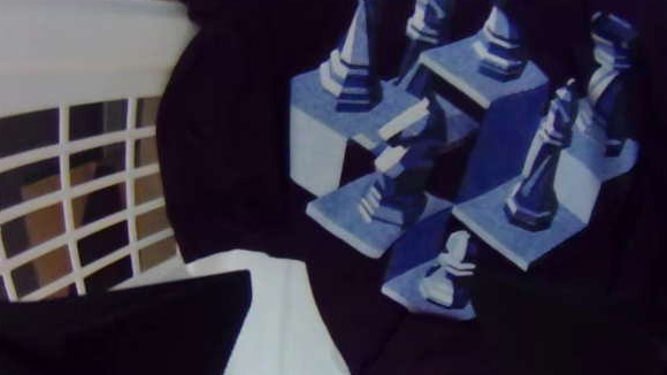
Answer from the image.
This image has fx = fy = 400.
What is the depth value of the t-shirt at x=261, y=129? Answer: Around 8.1 in.
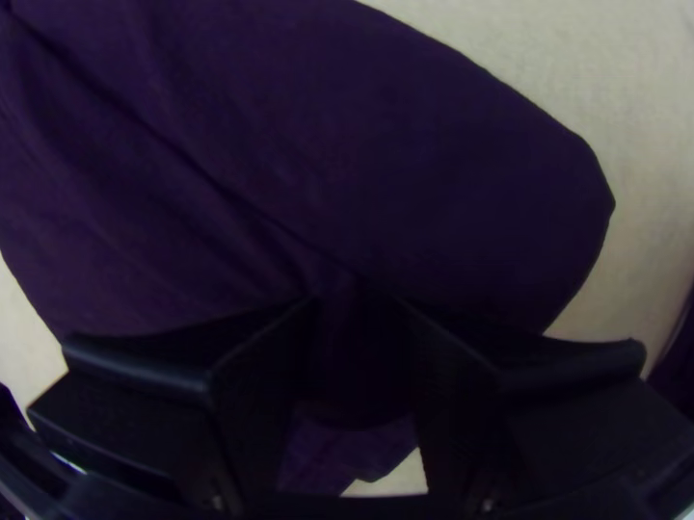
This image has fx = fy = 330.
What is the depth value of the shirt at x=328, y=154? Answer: Around 4.2 in.
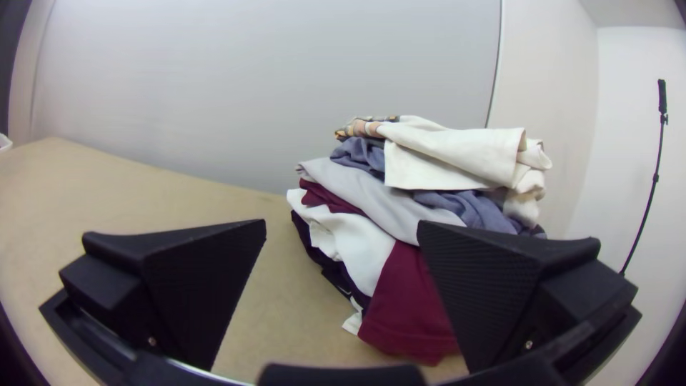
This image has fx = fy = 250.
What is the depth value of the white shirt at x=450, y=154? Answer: Around 7.9 in.
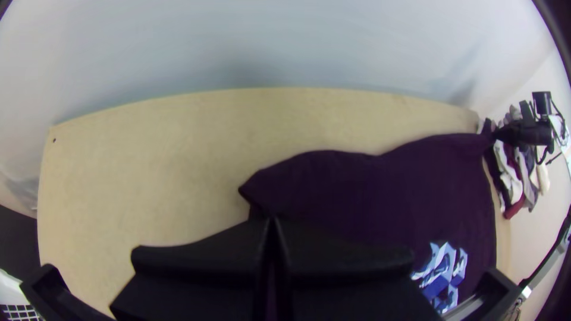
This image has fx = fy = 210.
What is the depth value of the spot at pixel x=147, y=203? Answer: Around 6.8 in.
